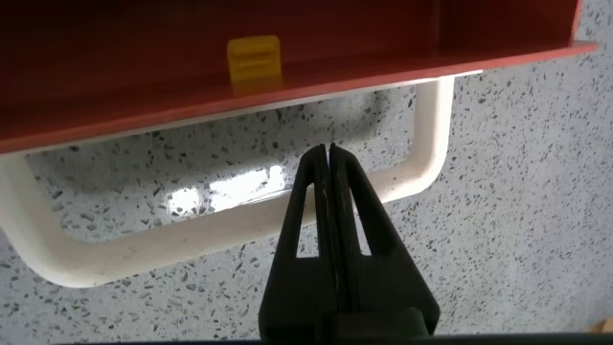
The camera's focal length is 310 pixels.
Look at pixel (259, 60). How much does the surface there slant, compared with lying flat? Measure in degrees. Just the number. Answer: 2
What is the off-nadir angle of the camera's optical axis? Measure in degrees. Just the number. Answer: 29
